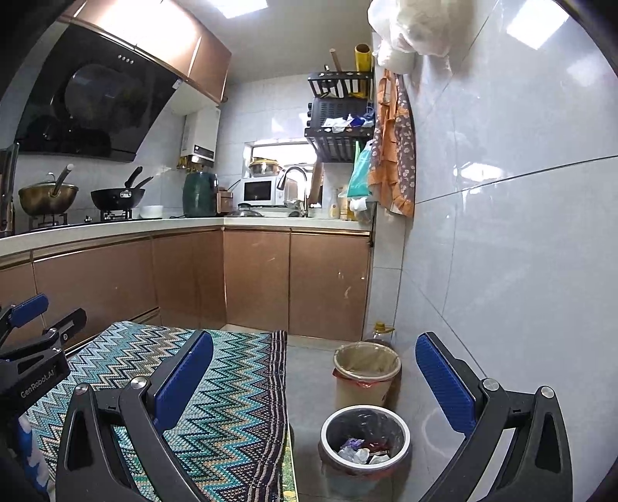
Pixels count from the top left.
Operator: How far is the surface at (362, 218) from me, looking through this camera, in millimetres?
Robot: Maybe 1137mm.
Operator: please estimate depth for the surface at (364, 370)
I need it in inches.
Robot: 38.9in.
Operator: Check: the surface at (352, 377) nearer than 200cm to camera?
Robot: Yes
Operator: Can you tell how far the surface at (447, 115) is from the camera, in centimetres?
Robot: Looks like 44.8cm.
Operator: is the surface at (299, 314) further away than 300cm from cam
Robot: No
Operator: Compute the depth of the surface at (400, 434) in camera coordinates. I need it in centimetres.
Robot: Roughly 51.4cm from the viewpoint.
